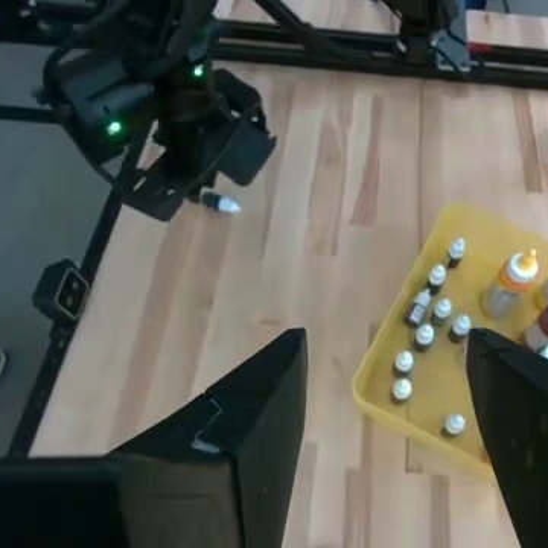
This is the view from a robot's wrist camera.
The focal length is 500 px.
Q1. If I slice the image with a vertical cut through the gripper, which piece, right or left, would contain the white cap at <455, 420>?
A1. Right

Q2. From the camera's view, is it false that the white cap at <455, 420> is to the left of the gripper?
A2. Yes

